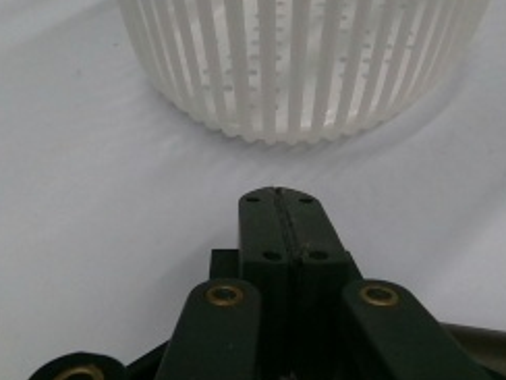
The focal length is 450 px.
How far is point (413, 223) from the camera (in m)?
0.13
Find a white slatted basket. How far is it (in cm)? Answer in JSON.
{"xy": [291, 59], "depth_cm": 11.1}
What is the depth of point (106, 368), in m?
0.06
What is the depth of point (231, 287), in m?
0.07
